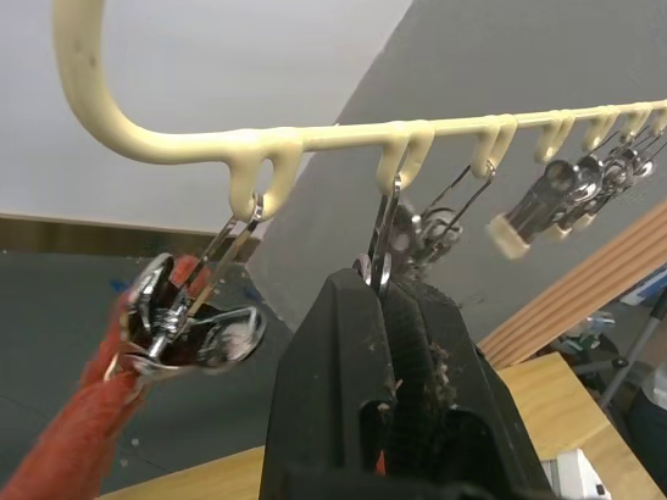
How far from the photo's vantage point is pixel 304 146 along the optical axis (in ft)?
0.31

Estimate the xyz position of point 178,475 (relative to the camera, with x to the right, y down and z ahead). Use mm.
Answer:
(-101, 147, 307)

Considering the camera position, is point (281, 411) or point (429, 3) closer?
point (281, 411)

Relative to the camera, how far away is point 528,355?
0.60 meters

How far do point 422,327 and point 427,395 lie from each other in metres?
0.01

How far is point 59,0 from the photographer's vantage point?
73 mm

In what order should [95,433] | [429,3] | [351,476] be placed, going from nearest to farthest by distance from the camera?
[351,476]
[95,433]
[429,3]

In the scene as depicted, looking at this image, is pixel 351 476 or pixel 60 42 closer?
pixel 351 476

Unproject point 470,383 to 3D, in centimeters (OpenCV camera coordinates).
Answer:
(1.9, 1.9, 6.8)

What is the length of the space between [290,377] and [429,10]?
0.94 metres

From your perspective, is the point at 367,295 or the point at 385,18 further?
the point at 385,18

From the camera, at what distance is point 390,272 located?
100 millimetres

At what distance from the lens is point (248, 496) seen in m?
0.31

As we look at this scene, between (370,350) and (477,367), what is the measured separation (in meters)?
0.02

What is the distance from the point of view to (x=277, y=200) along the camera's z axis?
0.343 feet

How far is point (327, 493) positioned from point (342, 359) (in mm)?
21

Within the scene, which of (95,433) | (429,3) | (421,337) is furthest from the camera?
(429,3)

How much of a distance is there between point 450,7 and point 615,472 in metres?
0.75

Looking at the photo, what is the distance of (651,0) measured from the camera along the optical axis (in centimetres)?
64.9

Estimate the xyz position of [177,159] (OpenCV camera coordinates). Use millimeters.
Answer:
(-29, -17, 89)

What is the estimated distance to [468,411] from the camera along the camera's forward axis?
2.52 inches

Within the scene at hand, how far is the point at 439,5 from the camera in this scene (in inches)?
33.73
